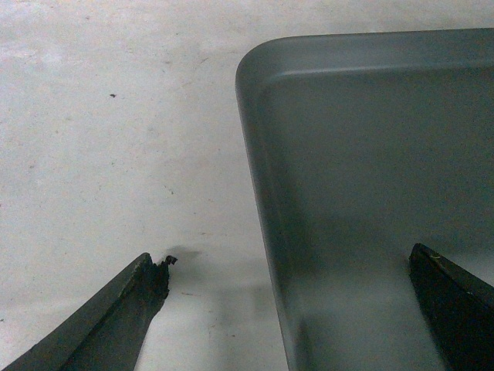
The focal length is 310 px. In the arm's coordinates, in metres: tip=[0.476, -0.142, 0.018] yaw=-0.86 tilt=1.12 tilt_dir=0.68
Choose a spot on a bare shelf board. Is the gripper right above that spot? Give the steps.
Bare shelf board: pixel (116, 154)
Going straight down, the gripper lands at: (275, 262)
Error right in the picture ≈ -0.062 m
Error up in the picture ≈ 0.047 m
Picture right, in the arm's axes = (cos(yaw), sin(yaw)) = (cos(-0.86), sin(-0.86)) = (0.652, -0.758)
Picture up, in the arm's axes = (-sin(yaw), cos(yaw)) = (0.758, 0.652)
Move = error right · picture right + error up · picture up = -0.062 · (0.652, -0.758) + 0.047 · (0.758, 0.652) = (-0.005, 0.078) m
Target = tip + move = (0.476, -0.142) + (-0.005, 0.078) = (0.471, -0.064) m
Distance to move = √((-0.005)² + 0.078²) = 0.078 m
Lined up (within 0.02 m)? 0.078 ≥ 0.02, so no
